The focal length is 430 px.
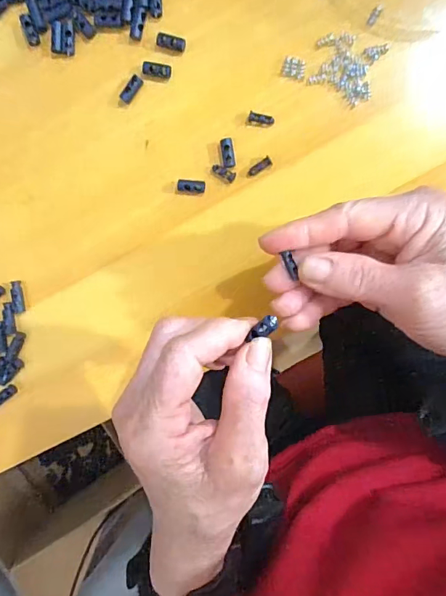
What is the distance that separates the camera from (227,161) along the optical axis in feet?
0.951

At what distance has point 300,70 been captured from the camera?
0.280 m

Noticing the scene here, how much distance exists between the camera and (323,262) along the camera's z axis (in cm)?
21.9

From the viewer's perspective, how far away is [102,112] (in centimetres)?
29.9

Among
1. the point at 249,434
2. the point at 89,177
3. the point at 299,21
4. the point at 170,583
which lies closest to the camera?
the point at 249,434

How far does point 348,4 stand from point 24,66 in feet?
0.721

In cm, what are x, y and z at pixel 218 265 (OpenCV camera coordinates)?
(-0.3, -2.2, 30.1)

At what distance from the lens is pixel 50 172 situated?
31.1 centimetres

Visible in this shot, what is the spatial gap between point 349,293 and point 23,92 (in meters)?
0.261

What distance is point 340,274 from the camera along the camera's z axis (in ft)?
0.705

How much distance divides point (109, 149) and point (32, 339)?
150 mm

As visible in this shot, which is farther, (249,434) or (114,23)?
(114,23)

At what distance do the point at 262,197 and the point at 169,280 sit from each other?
0.281 ft

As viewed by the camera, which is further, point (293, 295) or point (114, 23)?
point (114, 23)

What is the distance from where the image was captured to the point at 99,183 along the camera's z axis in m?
0.310

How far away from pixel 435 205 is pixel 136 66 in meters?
0.210

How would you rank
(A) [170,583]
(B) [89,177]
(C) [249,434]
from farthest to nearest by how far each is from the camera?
(B) [89,177] > (A) [170,583] > (C) [249,434]

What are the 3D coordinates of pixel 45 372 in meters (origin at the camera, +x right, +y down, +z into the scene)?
(-0.133, 0.056, 0.325)

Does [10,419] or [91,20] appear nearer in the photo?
[91,20]

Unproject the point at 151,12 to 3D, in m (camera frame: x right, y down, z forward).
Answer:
(-0.047, -0.187, 0.284)

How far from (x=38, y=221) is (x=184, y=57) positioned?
0.154m

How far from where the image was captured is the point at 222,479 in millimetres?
191

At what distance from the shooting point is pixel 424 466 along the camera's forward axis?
299 millimetres
